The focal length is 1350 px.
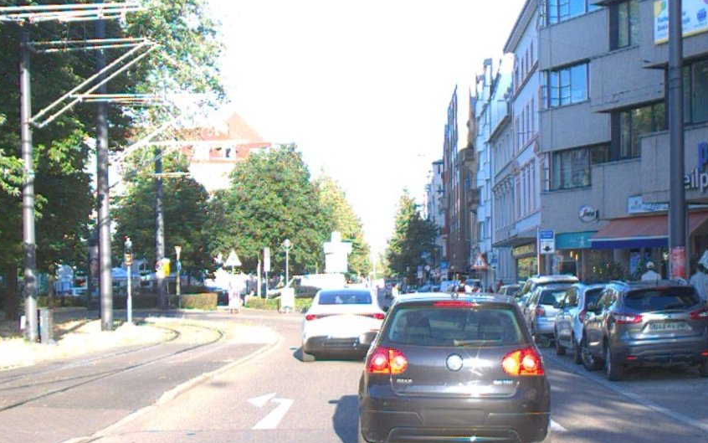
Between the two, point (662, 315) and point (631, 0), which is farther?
point (631, 0)

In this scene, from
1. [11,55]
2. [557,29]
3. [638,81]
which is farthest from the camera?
[557,29]

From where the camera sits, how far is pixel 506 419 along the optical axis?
36.6 ft

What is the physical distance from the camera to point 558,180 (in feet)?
224

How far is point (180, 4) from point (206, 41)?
2.59 m

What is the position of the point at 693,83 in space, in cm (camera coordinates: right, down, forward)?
(1028, -398, 4120)

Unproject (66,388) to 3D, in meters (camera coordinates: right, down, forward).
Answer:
(-4.43, 2.44, 20.67)

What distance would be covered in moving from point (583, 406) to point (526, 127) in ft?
202

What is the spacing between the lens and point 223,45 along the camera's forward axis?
65.7 meters

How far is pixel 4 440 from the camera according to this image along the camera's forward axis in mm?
13339

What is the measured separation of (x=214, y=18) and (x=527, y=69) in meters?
21.3

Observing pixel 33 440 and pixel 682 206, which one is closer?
pixel 33 440

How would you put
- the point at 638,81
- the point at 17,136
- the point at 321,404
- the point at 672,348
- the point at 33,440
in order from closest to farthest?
the point at 33,440 < the point at 321,404 < the point at 672,348 < the point at 17,136 < the point at 638,81

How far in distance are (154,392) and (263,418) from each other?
13.0 feet

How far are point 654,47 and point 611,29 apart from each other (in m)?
11.1

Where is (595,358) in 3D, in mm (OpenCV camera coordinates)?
(4504, 2442, 25125)

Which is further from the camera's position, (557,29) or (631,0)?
(557,29)

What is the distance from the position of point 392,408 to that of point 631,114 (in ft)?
135

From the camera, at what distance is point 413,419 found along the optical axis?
1114 cm

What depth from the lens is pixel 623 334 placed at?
871 inches

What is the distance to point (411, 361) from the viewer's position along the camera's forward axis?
1135 cm

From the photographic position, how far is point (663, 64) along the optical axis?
40.7 metres

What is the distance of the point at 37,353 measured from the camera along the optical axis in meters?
28.8
